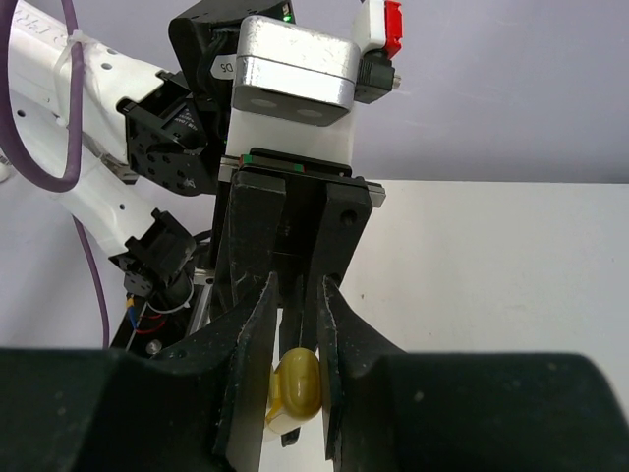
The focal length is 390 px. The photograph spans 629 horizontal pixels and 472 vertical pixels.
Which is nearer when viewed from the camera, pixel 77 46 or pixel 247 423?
pixel 247 423

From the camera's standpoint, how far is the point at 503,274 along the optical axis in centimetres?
53.7

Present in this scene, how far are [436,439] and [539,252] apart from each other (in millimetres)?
617

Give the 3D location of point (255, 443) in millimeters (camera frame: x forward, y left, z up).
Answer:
(90, 14, -48)

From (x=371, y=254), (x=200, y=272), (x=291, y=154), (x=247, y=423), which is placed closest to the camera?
(x=247, y=423)

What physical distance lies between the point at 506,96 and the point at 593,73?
119 millimetres

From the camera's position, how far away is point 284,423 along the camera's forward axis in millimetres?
124

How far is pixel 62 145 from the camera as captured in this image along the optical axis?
1.193ft

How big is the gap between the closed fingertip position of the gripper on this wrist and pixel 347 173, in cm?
6.1

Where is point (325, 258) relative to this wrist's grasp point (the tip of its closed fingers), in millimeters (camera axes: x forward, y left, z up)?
(28, -11, 9)

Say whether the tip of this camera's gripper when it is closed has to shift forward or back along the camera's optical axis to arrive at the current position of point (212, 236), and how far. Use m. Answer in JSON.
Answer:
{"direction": "forward", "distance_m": 0.053}

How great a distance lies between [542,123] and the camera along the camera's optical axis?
0.636 meters

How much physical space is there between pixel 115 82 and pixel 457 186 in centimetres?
55.1

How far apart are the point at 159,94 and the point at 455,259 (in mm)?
447

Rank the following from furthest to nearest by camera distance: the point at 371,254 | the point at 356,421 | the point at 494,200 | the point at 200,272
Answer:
the point at 494,200
the point at 371,254
the point at 200,272
the point at 356,421

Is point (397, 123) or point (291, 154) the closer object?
point (291, 154)

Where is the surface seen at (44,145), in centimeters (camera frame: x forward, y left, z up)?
(35.7, 25.4, 9.1)

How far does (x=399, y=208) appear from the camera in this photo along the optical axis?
63.3cm

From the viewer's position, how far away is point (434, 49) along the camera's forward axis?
0.566 metres

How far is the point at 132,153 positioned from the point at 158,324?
29.7 centimetres

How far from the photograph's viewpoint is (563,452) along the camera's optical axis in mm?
29

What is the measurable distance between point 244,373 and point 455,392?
1.94 inches

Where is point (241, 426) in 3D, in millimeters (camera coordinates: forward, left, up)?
(71, 14, -34)

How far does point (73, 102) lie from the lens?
0.873 ft

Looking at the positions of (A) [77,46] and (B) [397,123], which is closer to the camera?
(A) [77,46]

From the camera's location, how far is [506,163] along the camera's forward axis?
0.702 metres

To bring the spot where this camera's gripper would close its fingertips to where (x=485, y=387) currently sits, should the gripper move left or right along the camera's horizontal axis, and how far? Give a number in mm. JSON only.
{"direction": "right", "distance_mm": 21}
